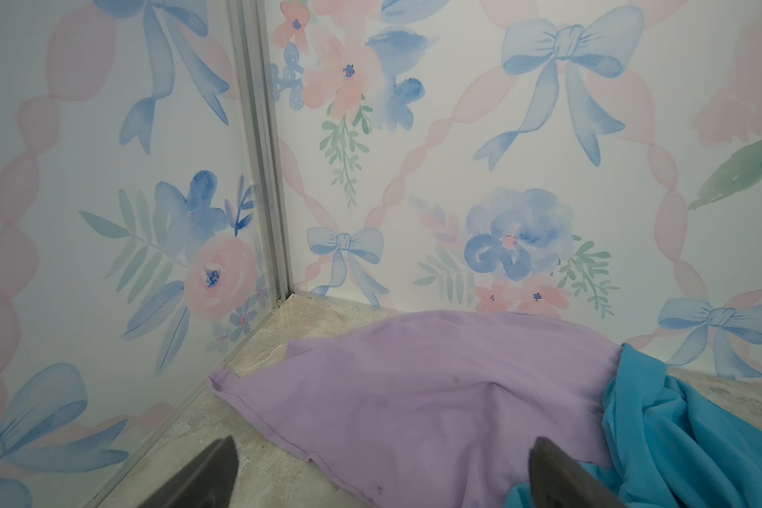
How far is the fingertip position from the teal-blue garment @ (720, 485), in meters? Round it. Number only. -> 0.22
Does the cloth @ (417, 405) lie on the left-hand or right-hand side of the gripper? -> right
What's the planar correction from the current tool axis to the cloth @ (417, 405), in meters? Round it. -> right: 0.04, down: 0.15
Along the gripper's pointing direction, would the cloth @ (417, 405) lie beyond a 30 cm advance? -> no
